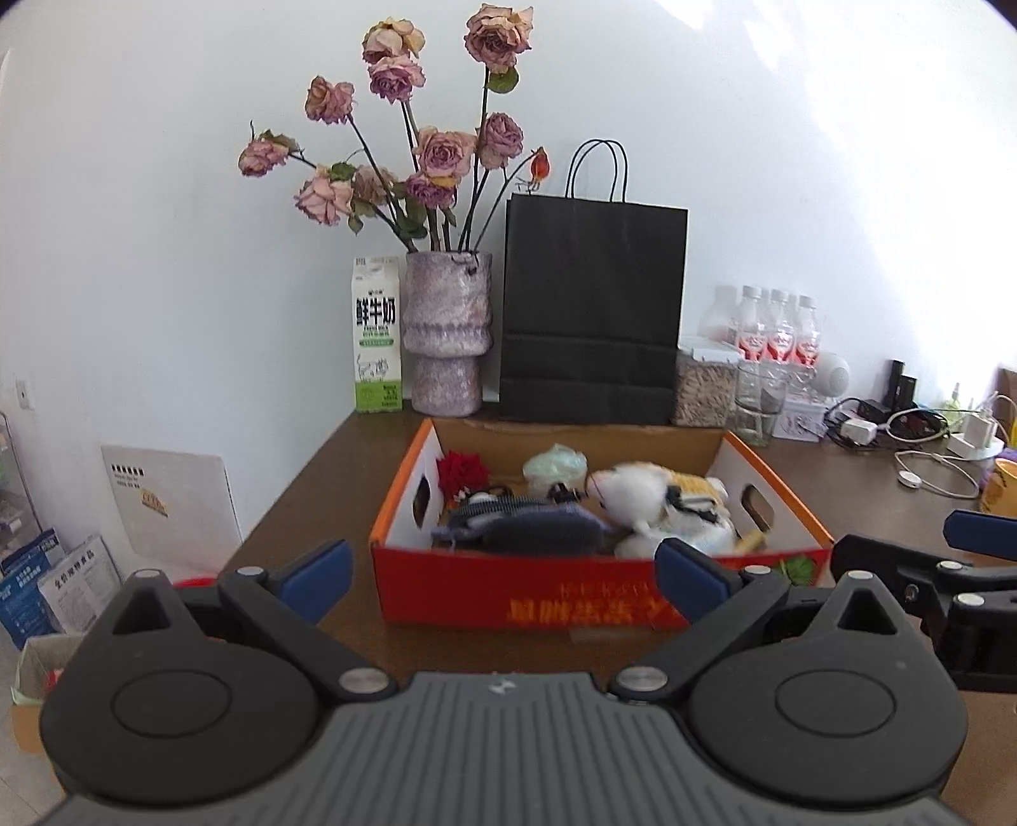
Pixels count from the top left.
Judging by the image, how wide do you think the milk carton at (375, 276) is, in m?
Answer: around 0.070 metres
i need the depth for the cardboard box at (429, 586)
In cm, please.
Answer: around 28.9 centimetres
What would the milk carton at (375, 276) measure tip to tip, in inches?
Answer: around 9.2 inches
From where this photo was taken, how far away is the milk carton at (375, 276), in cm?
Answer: around 65.1 centimetres
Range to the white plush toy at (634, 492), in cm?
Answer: around 34.8 centimetres
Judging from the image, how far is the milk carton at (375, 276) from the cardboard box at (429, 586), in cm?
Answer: around 50.2 centimetres
